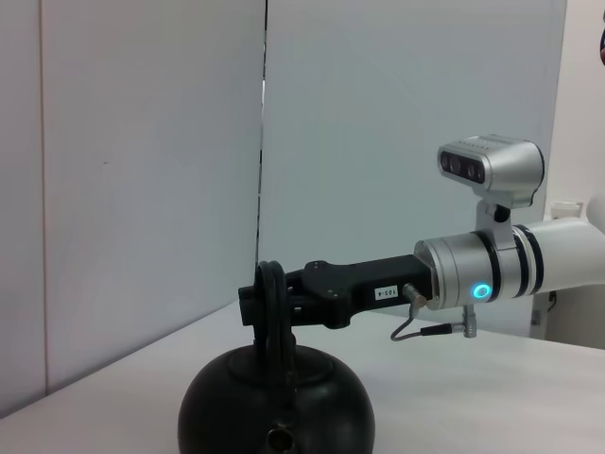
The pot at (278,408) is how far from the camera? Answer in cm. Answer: Its depth is about 33.4 cm.
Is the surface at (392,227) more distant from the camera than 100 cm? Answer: no
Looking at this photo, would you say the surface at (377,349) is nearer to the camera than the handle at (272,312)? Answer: no
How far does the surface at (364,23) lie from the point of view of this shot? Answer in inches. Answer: Maybe 31.3 in.
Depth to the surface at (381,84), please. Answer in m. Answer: Its depth is about 0.795 m.
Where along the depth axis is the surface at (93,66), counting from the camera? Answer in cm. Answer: I'd say 53.4 cm.
